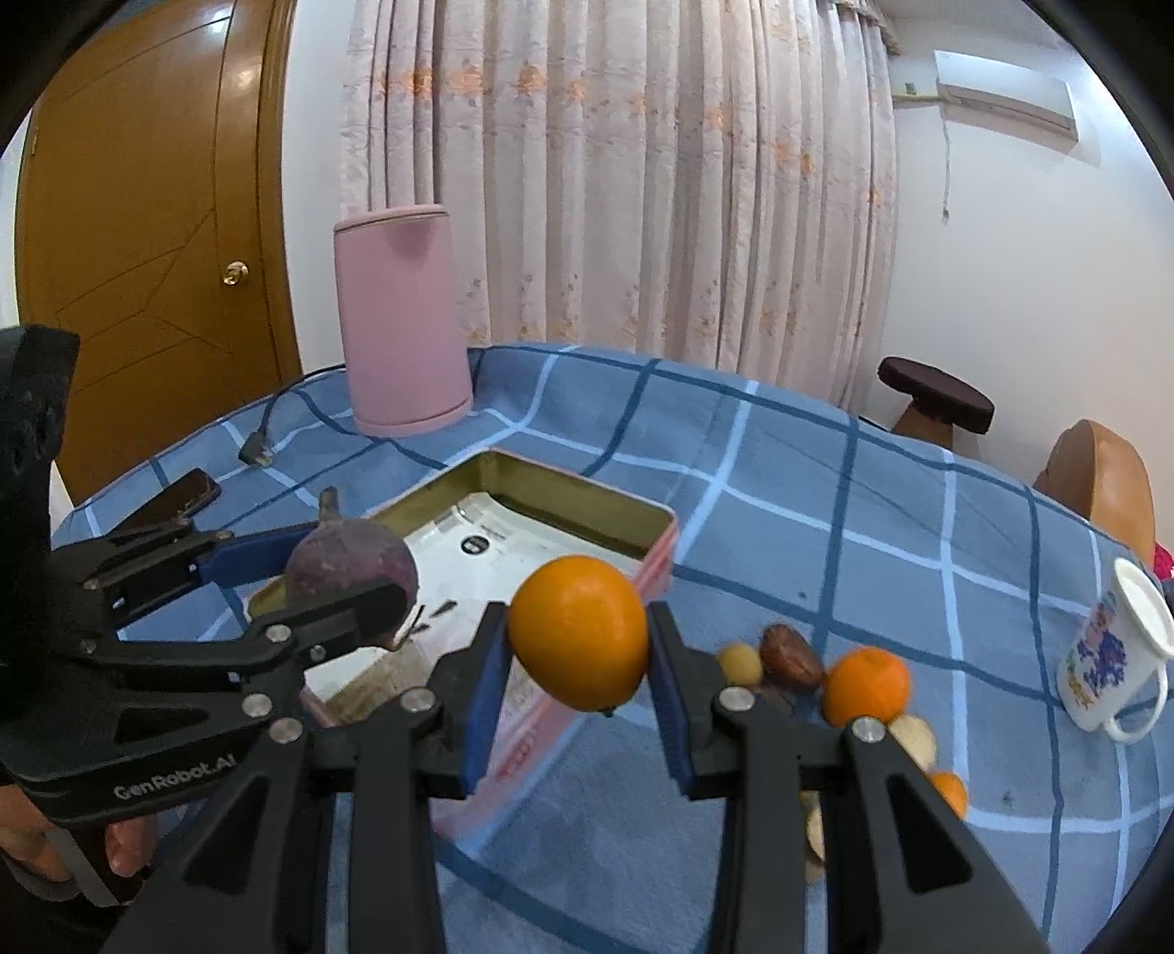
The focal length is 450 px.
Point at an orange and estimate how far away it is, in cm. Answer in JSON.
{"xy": [577, 624], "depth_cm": 9.8}
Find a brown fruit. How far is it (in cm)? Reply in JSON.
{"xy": [789, 660], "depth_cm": 18.5}
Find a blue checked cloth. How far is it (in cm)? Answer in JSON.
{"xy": [829, 525], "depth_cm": 30.8}
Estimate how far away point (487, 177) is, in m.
0.856
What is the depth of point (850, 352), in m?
1.871
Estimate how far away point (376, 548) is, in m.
0.139
